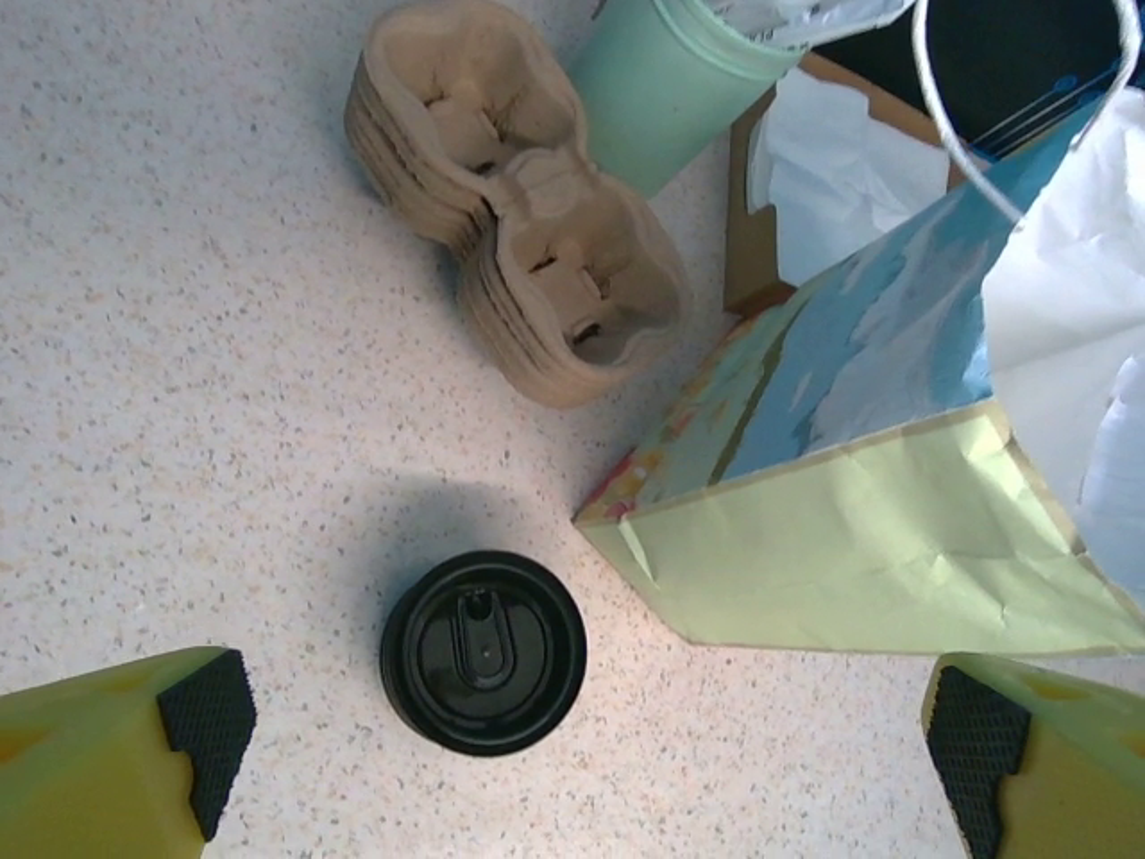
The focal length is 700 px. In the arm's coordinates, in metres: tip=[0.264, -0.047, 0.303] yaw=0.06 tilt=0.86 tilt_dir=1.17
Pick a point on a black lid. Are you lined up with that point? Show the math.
Black lid: at (483, 652)
Spot straight below the gripper: (314, 639)
Gap right in the picture ≈ 0.070 m
Gap up in the picture ≈ -0.004 m
Picture right, in the arm's axes = (cos(yaw), sin(yaw)) = (cos(0.06), sin(0.06)) = (0.998, 0.060)
Picture up, in the arm's axes = (-sin(yaw), cos(yaw)) = (-0.060, 0.998)
Move = gap right * picture right + gap up * picture up = 0.070 * (0.998, 0.060) + (-0.004) * (-0.060, 0.998) = (0.070, 0.000) m
Goal = tip + move = (0.264, -0.047) + (0.070, 0.000) = (0.334, -0.047) m
Distance to move = sqrt(0.070^2 + 0.000^2) = 0.070 m
Lined up (within 0.02 m)? 0.070 >= 0.02, so no
